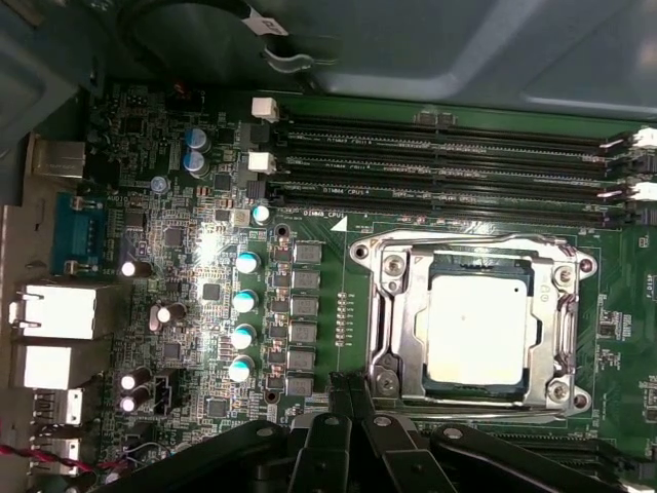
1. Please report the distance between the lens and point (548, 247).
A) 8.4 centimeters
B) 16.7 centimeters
B
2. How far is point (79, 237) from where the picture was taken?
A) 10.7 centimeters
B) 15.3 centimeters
B
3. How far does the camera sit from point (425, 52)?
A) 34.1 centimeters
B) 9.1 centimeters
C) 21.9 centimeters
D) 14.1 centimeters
D
